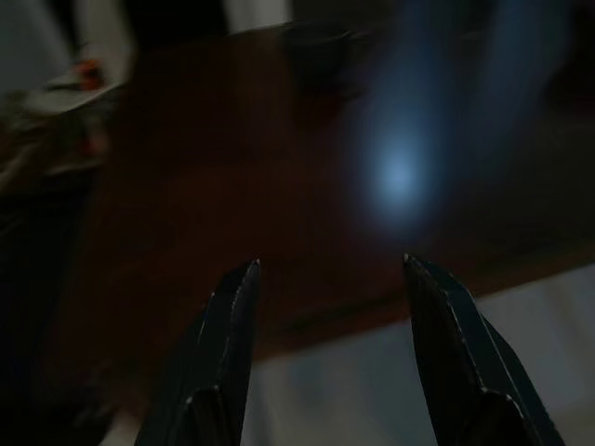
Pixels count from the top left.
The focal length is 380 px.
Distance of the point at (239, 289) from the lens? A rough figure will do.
Around 0.09 meters.
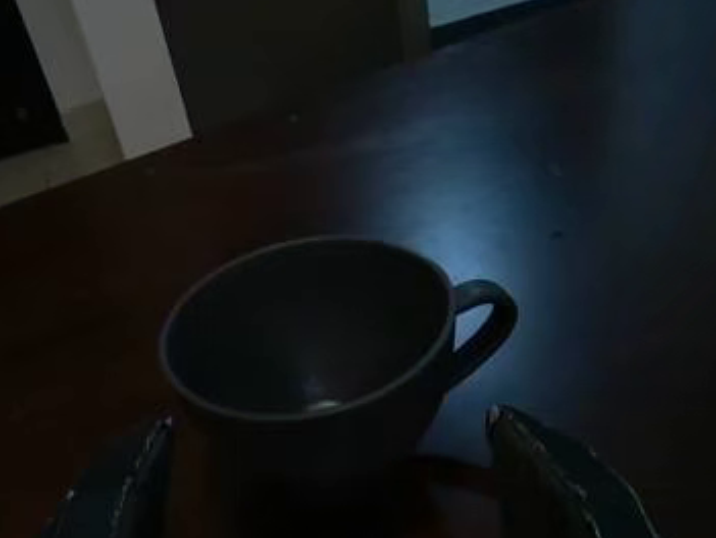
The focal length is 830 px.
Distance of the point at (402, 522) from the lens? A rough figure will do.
Around 0.28 meters.
